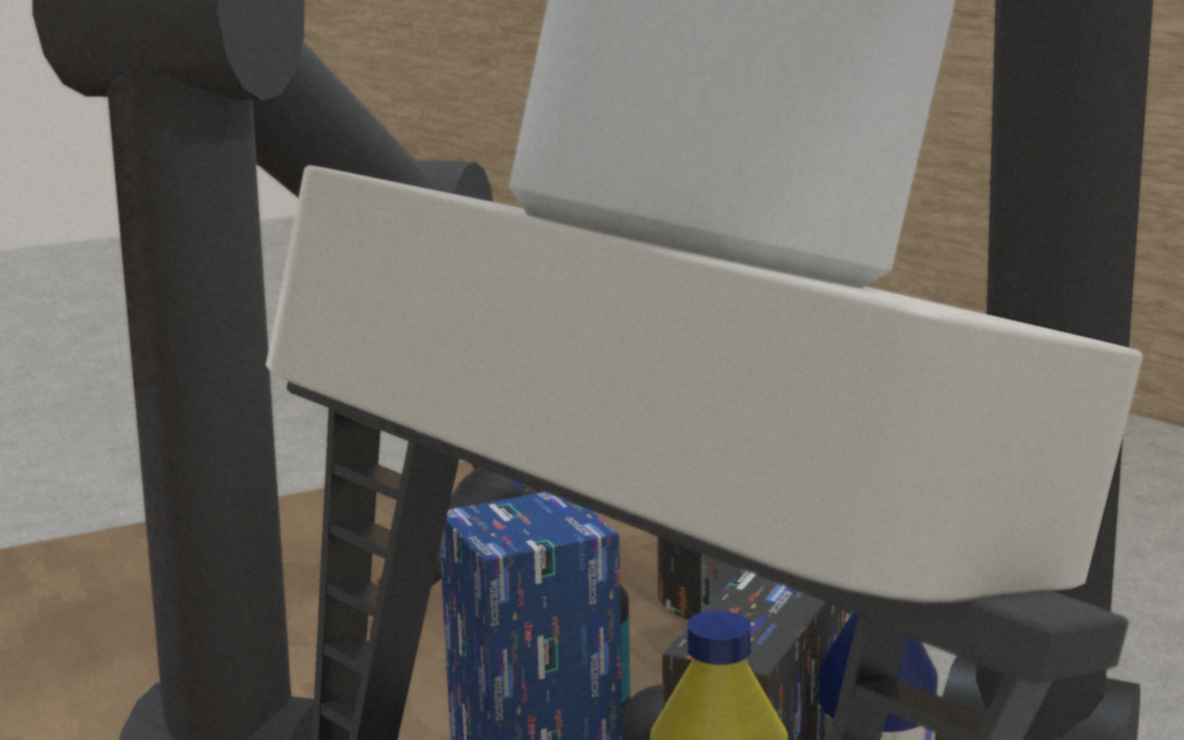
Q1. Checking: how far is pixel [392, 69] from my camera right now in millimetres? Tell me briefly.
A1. The camera is separated from pixel [392, 69] by 5281mm.

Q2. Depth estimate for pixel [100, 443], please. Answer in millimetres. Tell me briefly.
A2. From the viewpoint of this photo, pixel [100, 443] is 3325mm away.

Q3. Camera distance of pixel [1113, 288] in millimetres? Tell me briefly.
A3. The camera depth at pixel [1113, 288] is 553mm.

